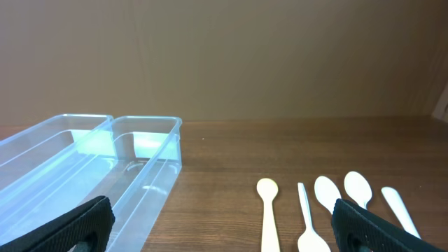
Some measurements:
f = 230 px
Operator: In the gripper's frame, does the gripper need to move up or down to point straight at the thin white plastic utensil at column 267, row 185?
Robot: down
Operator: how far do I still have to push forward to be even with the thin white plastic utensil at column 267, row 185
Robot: 23.0 centimeters
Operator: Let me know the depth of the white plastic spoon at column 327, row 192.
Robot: 34.7 centimeters
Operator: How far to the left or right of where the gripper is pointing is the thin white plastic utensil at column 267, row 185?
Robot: right by 7.3 centimeters
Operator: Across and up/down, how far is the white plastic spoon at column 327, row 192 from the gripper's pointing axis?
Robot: right by 16.1 centimeters, down by 16.8 centimeters
